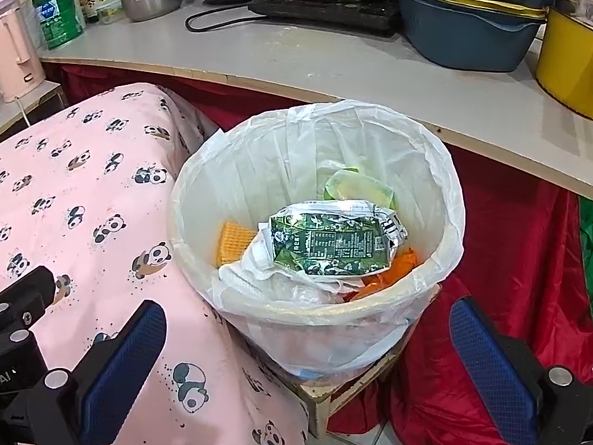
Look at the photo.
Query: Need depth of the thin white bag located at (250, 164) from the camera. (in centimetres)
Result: That's 39.4 centimetres.
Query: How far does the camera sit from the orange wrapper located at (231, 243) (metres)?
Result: Estimated at 0.380 metres.
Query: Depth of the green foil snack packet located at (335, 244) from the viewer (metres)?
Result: The depth is 0.330 metres.
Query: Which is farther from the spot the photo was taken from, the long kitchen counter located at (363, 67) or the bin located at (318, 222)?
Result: The long kitchen counter, I'd say.
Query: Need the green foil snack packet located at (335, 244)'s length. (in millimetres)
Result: 128 millimetres or so.
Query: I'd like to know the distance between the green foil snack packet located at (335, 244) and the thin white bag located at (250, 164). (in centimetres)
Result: Straight line: 13.8 centimetres.
